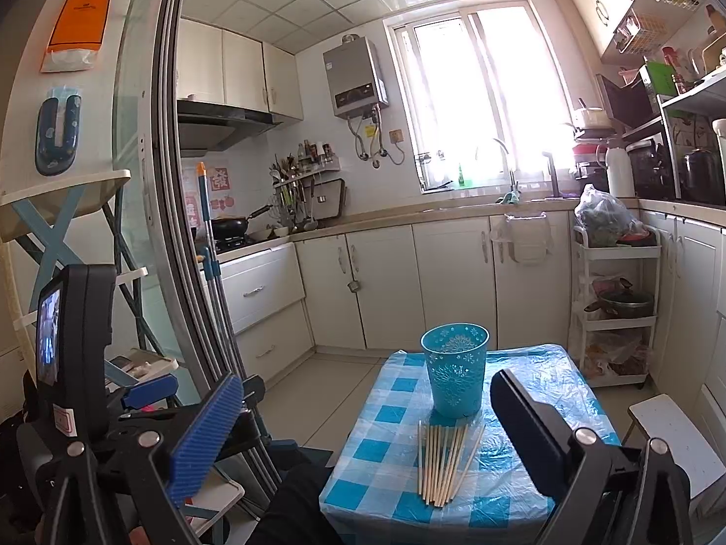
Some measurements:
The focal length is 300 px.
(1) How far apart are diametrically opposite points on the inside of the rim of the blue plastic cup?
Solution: 0.124 m
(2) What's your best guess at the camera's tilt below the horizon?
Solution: 11°
